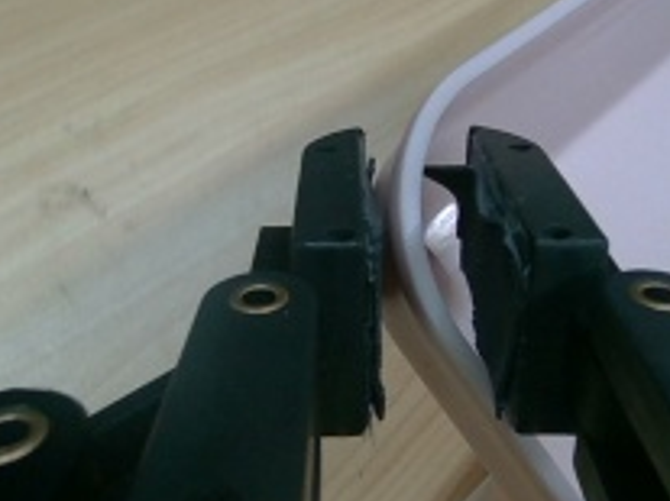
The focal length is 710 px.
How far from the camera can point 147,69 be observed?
11.38 inches

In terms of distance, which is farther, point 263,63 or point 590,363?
point 263,63

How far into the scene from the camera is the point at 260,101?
0.961 ft

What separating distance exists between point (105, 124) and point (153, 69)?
0.033 metres

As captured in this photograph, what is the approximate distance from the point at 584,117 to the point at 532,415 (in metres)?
0.120

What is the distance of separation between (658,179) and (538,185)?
0.122 m

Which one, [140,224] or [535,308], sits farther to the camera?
[140,224]

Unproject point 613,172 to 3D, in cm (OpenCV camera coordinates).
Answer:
(7.7, -2.2, 19.0)

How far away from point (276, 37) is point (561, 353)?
254 millimetres

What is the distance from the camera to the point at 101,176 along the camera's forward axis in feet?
0.872

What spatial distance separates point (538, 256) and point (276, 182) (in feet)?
0.672

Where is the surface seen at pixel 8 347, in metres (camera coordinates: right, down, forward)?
(-0.106, 0.031, 0.234)

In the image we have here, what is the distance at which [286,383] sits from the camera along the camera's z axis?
0.065 meters

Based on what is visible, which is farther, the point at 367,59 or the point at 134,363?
the point at 367,59

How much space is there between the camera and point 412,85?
31.1 centimetres

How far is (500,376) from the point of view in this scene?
0.298 ft

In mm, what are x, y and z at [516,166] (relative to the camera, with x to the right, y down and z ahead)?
(26, -12, 98)

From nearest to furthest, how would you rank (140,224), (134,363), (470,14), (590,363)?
(590,363)
(134,363)
(140,224)
(470,14)

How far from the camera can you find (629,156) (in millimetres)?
192

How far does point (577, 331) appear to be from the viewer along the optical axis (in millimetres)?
82

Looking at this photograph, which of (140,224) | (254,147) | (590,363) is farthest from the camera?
(254,147)

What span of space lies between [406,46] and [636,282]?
0.263 meters

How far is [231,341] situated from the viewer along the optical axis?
7.0 cm
